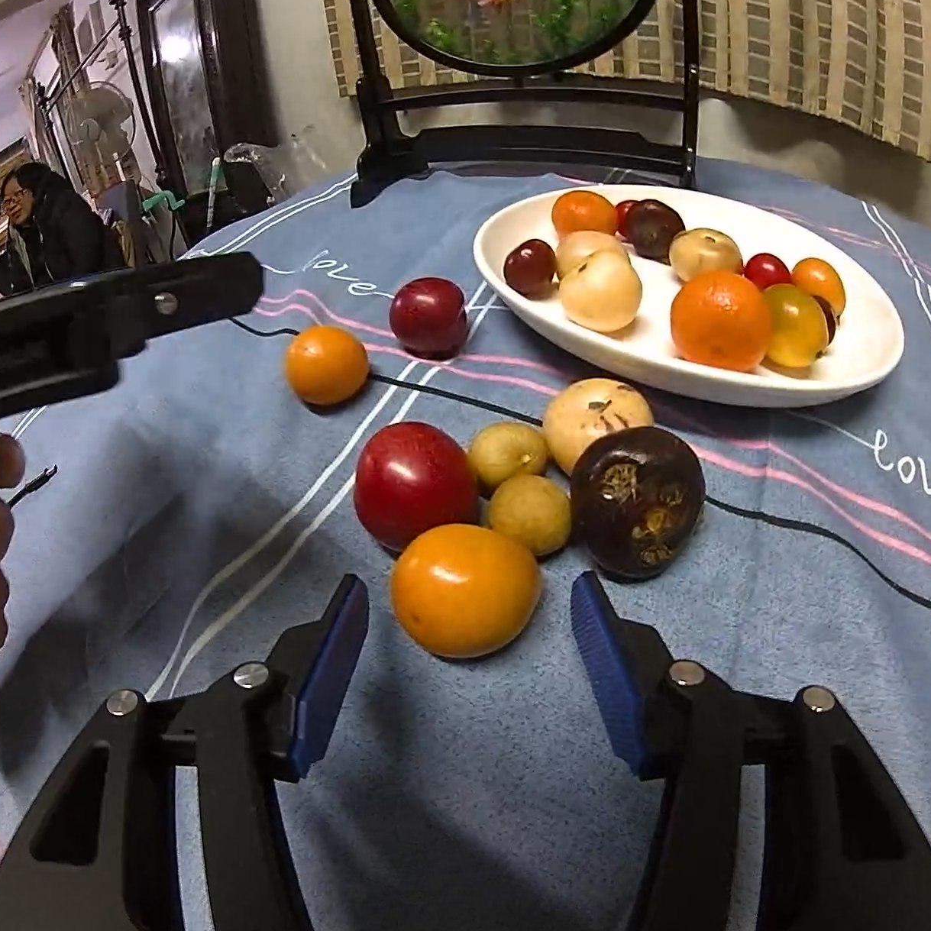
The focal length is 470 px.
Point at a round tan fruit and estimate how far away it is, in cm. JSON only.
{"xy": [704, 250], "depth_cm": 21.9}
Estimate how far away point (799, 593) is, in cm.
12.3
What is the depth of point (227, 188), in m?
1.219
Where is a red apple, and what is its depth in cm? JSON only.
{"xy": [415, 484], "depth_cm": 13.6}
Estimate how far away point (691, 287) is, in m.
0.170
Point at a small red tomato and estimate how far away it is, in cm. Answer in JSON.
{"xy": [767, 270], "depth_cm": 20.9}
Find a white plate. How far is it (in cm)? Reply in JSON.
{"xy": [865, 350], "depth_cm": 17.5}
